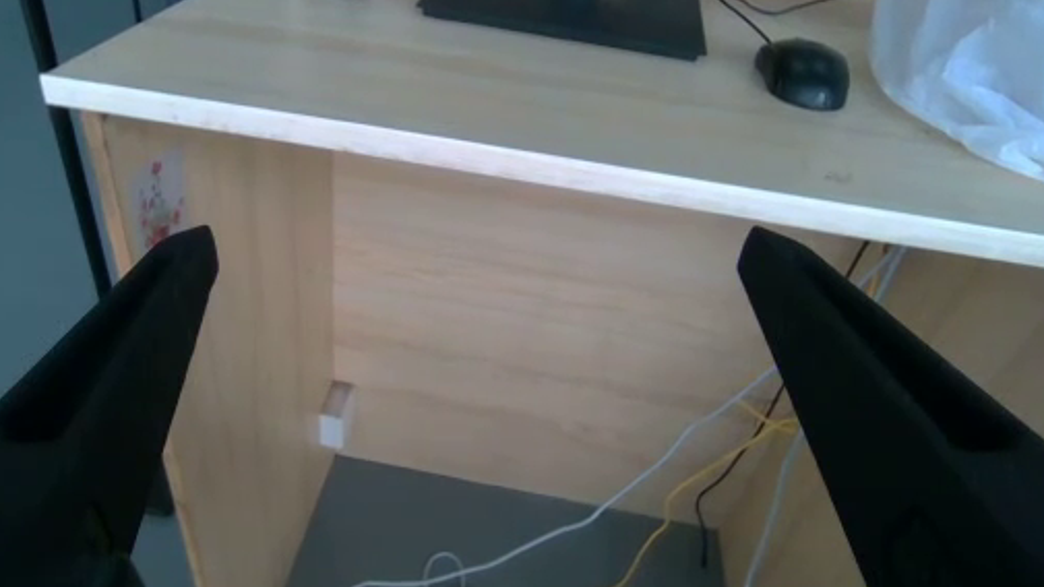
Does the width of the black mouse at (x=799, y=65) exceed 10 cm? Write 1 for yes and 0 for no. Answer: 0
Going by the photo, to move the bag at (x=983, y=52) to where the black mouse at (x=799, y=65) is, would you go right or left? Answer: Left
